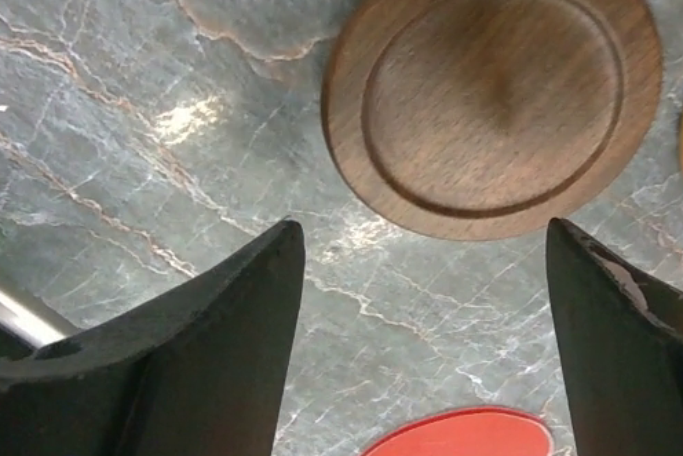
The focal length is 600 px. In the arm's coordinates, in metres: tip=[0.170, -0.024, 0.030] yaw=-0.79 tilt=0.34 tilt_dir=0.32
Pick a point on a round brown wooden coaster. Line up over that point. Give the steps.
Round brown wooden coaster: at (490, 81)
Going straight down, the gripper lands at: (410, 187)
Gap right in the picture ≈ 0.022 m
Gap up in the picture ≈ 0.031 m
Picture right, in the arm's axes = (cos(yaw), sin(yaw)) = (cos(-0.79), sin(-0.79)) = (0.704, -0.710)
Picture up, in the arm's axes = (-sin(yaw), cos(yaw)) = (0.710, 0.704)
Move = gap right × picture right + gap up × picture up = 0.022 × (0.704, -0.710) + 0.031 × (0.710, 0.704) = (0.037, 0.006) m
New position = tip + move = (0.170, -0.024) + (0.037, 0.006) = (0.207, -0.018) m
Length of the move = √(0.037² + 0.006²) = 0.037 m
Already lined up (within 0.02 m)? 0.037 ≥ 0.02, so no
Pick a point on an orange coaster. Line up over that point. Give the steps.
Orange coaster: at (478, 447)
Going straight down, the gripper lands at: (410, 187)
Gap right in the picture ≈ 0.028 m
Gap up in the picture ≈ -0.148 m
Picture right, in the arm's axes = (cos(yaw), sin(yaw)) = (cos(-0.79), sin(-0.79)) = (0.704, -0.710)
Picture up, in the arm's axes = (-sin(yaw), cos(yaw)) = (0.710, 0.704)
Move = gap right × picture right + gap up × picture up = 0.028 × (0.704, -0.710) + (-0.148) × (0.710, 0.704) = (-0.085, -0.124) m
New position = tip + move = (0.170, -0.024) + (-0.085, -0.124) = (0.085, -0.148) m
Length of the move = √((-0.085)² + (-0.124)²) = 0.150 m
Already lined up (within 0.02 m)? 0.150 ≥ 0.02, so no
